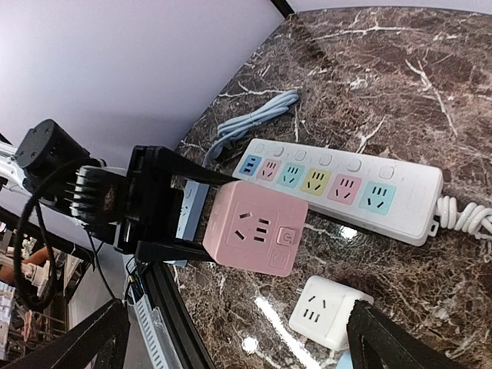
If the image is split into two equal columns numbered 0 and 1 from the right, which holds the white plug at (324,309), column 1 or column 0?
column 0
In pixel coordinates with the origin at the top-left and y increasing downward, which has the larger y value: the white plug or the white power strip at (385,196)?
the white plug
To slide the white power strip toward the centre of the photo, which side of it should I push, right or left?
right
